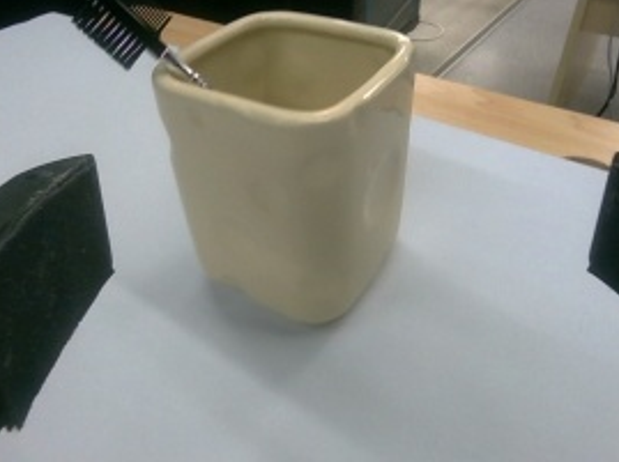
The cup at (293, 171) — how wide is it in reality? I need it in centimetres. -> 9.7 centimetres
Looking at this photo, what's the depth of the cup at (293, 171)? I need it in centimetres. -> 16.4 centimetres
